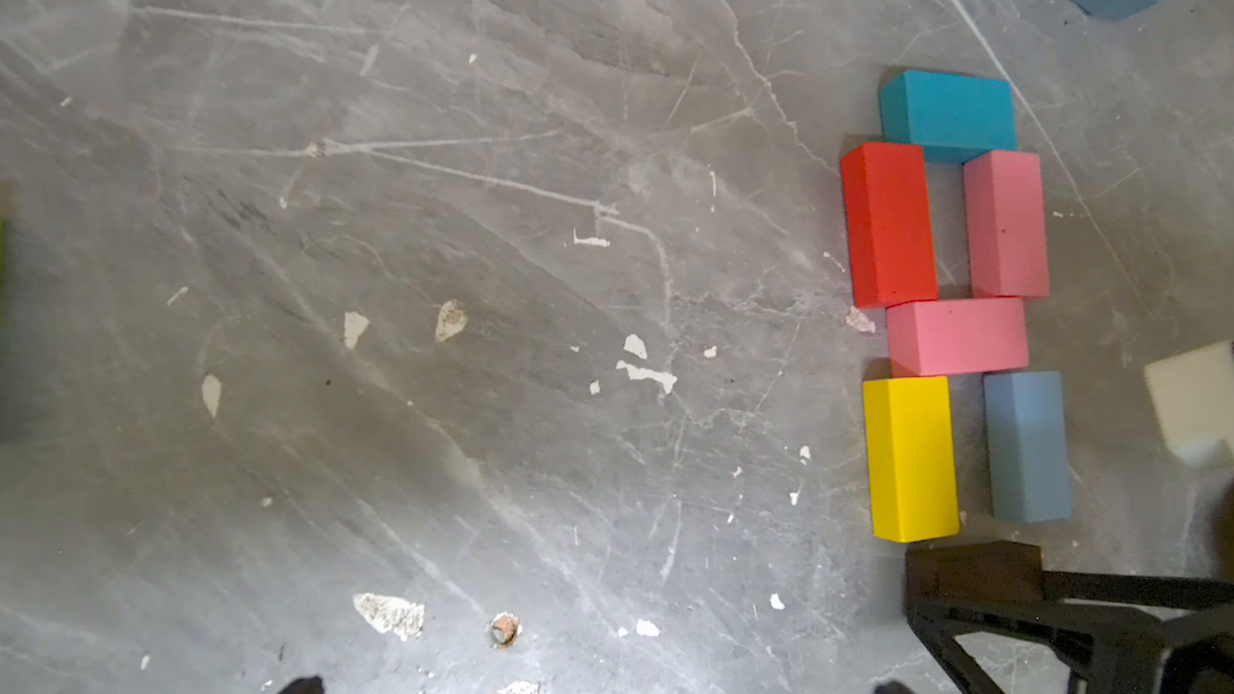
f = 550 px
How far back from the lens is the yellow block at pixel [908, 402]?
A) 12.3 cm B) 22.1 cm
B)
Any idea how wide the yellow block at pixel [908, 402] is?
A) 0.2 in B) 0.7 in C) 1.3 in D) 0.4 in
C)
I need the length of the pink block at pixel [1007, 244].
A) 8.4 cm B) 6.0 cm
B)
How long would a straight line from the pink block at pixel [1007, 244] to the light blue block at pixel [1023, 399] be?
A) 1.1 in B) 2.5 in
B)
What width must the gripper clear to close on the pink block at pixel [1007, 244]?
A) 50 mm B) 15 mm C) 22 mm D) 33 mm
D)
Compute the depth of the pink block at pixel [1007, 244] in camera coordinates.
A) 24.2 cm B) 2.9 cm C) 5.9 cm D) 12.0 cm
A)
